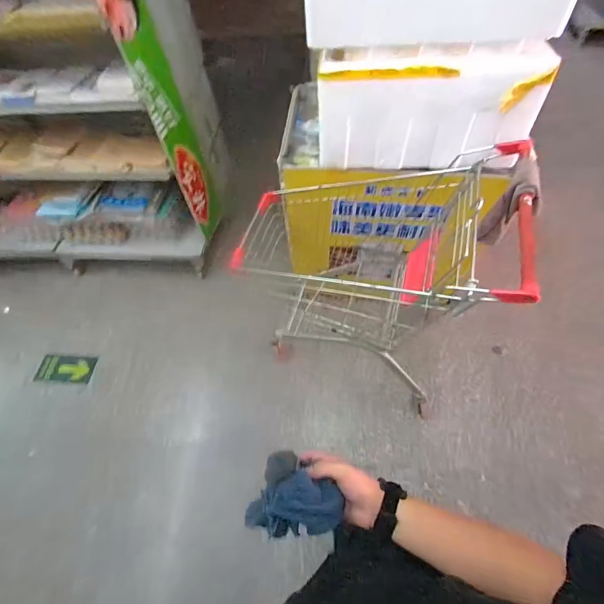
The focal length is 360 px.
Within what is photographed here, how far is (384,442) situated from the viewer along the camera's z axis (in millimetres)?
1417

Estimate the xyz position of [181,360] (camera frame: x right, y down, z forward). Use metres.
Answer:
(-0.574, 0.279, 1.698)

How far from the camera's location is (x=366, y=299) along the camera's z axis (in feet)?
4.256

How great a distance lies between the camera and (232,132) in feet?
6.858

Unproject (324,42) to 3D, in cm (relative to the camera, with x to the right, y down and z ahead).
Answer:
(5.6, -64.4, 88.4)

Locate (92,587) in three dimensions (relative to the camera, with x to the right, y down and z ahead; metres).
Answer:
(-0.770, 1.051, 1.310)

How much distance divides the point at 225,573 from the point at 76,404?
975 millimetres

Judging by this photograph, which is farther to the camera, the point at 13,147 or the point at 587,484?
the point at 13,147

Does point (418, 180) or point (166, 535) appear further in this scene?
point (166, 535)

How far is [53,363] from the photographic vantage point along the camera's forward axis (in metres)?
1.702

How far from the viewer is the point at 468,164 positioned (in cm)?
105.0

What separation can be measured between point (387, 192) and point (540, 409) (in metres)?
1.095

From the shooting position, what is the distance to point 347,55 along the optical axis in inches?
36.20

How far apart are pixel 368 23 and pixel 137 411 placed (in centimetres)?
168.0

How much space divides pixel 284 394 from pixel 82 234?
1.312 m

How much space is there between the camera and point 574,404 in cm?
154.8

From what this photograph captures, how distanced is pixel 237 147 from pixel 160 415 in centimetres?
156.1

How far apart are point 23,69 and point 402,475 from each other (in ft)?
6.582

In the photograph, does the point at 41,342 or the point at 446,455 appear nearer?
the point at 446,455

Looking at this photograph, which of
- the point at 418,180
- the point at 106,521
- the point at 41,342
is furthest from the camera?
the point at 41,342

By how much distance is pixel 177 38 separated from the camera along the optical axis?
1622 millimetres

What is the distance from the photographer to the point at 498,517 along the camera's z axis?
1333 millimetres

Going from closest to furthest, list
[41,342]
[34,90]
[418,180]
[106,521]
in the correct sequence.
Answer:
[418,180], [34,90], [106,521], [41,342]
